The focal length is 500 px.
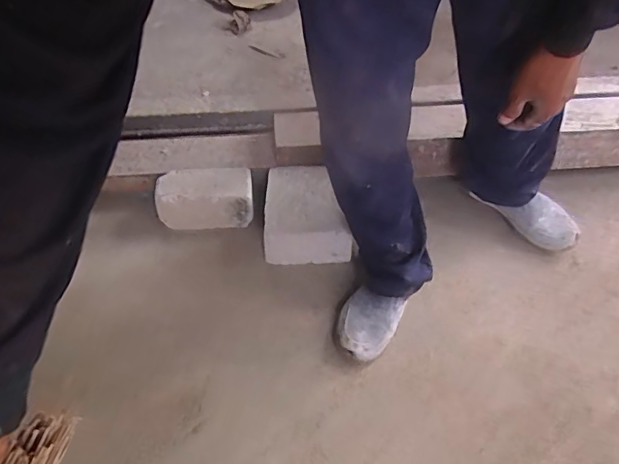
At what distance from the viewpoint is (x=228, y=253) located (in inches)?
41.53

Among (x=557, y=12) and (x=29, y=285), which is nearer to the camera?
(x=29, y=285)

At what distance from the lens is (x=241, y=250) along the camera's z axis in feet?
3.488

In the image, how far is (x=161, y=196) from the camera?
3.379 feet

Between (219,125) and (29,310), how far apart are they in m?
0.859

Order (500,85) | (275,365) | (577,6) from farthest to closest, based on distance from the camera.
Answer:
(275,365)
(500,85)
(577,6)

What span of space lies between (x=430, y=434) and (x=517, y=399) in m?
0.163

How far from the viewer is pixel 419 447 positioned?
2.646 ft

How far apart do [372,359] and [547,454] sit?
30.1cm

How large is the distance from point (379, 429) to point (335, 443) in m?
0.076

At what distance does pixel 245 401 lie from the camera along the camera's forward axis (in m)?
0.853

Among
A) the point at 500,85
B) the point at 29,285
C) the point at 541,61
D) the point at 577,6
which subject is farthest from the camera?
the point at 500,85

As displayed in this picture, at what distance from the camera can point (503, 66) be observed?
0.672m

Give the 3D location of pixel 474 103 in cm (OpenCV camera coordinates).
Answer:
(26.5, -20.7, 80.5)

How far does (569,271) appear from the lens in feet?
3.336

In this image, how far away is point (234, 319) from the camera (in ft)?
3.129

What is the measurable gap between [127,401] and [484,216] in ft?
2.639

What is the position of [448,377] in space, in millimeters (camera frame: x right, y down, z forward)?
(242, 253, 885)

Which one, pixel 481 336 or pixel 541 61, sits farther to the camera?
pixel 481 336

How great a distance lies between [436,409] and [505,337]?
194 mm

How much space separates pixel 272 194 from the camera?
1031 mm

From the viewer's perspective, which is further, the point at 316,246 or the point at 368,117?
the point at 316,246

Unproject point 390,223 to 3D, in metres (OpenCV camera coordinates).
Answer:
(0.131, -0.014, 0.814)
